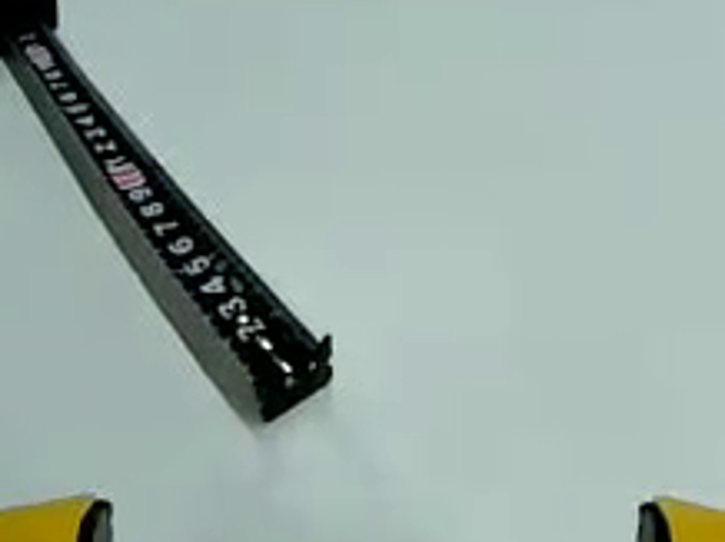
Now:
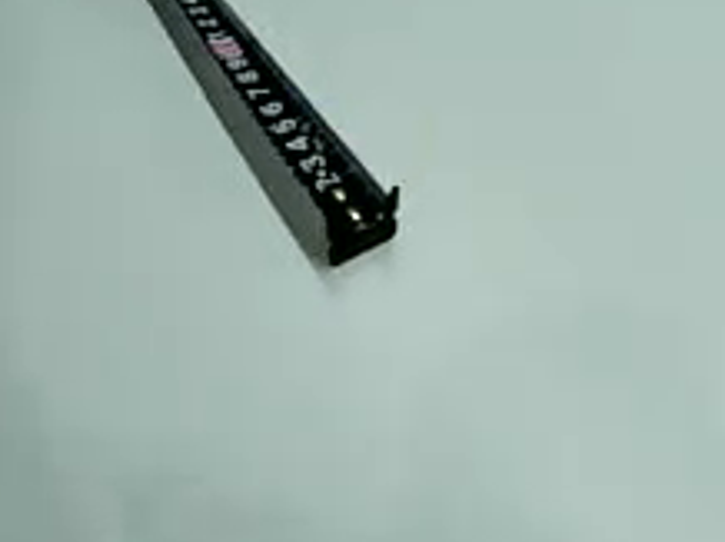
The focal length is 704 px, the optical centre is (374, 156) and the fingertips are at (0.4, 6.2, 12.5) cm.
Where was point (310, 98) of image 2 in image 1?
[222, 231]
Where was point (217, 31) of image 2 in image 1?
[116, 156]
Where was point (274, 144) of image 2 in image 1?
[187, 288]
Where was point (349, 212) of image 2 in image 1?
[278, 364]
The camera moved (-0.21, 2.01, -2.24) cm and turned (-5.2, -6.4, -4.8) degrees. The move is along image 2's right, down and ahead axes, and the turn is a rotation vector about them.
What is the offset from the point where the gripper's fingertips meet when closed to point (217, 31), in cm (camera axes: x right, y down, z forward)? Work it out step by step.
Match in image 1: (116, 156)
Lens distortion: small
With the camera's turn undone = (116, 156) rotated by (5.2, 6.4, 4.8) degrees = (204, 75)
Disparity in y = 75 - 31 = 44 px
Pixels from centre = 75 - 156 = -81 px
Depth = (focal length * move down - pixels from centre * move ahead) / disparity = (704 * 2.01 - (-81) * (-2.24)) / 44 = (1415.04 - 181.44) / 44 = 1233.6 / 44 = 28.0 cm
Right of the camera: about -6.4 cm
Down from the camera: about -5.2 cm
Offset = (right, down, depth) - fingertips = (-6.4, -5.2, 28.0) - (0.4, 6.2, 12.5) = (-6.8, -11.4, 15.5) cm
Would closing now pinch that exact spot? no
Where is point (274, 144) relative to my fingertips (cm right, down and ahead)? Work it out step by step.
Match in image 1: (187, 288)
Lens distortion: small
With the camera's turn undone = (187, 288) rotated by (5.2, 6.4, 4.8) degrees = (263, 208)
Disparity in y = 208 - 144 = 64 px
Pixels from centre = 208 - 156 = 52 px
Depth = (focal length * move down - pixels from centre * move ahead) / disparity = (704 * 2.01 - 52 * (-2.24)) / 64 = (1415.04 - (-116.48)) / 64 = 1531.52 / 64 = 23.9 cm
Right of the camera = (x - centre x) * depth / focal length = (274 - 374) * 23.9 / 704 = -3.4 cm
Down from the camera = (y - centre y) * depth / focal length = (144 - 156) * 23.9 / 704 = -0.4 cm
Offset = (right, down, depth) - fingertips = (-3.4, -0.4, 23.9) - (0.4, 6.2, 12.5) = (-3.8, -6.6, 11.4) cm
Would closing now pinch that exact spot? no
